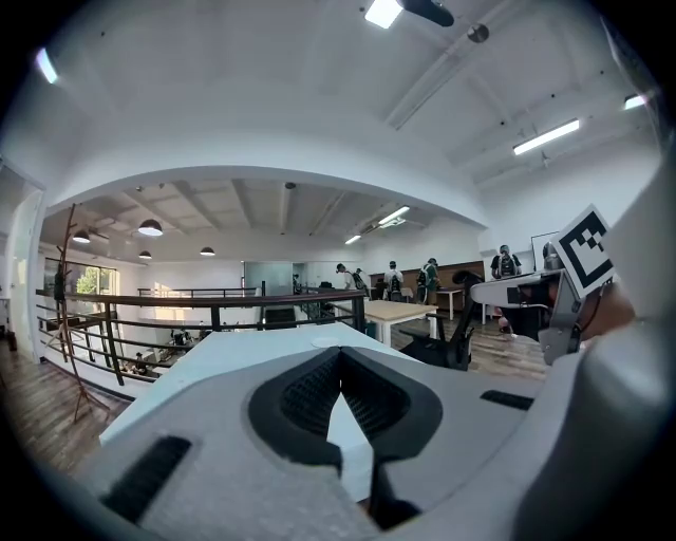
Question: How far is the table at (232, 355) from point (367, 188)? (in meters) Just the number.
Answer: 1.89

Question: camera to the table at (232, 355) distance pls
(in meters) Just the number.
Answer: 0.63

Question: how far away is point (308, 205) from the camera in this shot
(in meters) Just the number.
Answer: 4.94

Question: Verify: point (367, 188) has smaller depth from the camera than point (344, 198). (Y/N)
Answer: Y

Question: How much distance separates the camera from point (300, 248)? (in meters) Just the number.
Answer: 6.30

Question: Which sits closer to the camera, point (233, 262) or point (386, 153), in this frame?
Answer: point (386, 153)

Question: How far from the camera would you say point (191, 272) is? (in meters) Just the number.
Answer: 4.72

